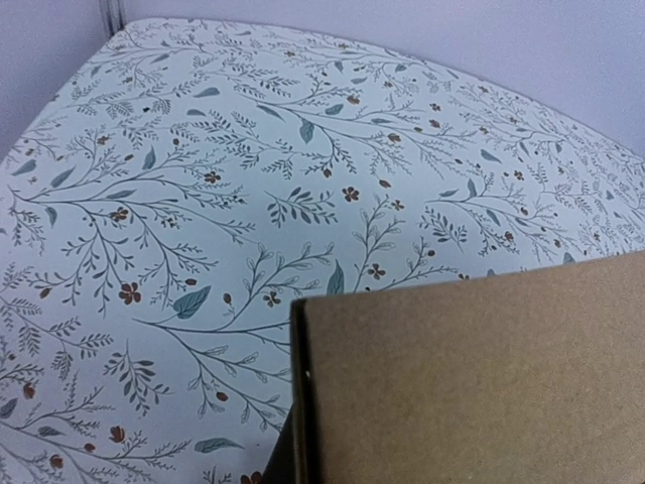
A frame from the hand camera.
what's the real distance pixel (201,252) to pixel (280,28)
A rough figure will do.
0.41m

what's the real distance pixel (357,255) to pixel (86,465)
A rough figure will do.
0.26m

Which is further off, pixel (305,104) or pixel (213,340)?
pixel (305,104)

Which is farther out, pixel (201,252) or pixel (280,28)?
pixel (280,28)

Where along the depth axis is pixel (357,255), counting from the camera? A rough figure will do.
0.28m

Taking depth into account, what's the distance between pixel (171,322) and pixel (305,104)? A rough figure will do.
0.28m

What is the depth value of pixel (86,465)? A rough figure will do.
0.16m

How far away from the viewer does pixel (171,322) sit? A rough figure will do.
0.23m

